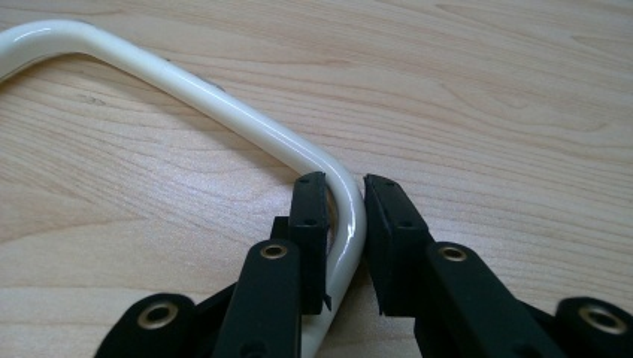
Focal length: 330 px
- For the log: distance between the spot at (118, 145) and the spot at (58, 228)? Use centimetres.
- 3.5 cm
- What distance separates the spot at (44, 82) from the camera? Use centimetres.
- Close to 13.3 cm.
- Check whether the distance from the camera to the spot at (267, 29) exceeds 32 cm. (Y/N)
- N
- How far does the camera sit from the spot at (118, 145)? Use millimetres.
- Approximately 122 mm.
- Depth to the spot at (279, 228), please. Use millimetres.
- It's about 85 mm away.
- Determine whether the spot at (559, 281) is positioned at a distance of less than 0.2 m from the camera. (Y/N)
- Y
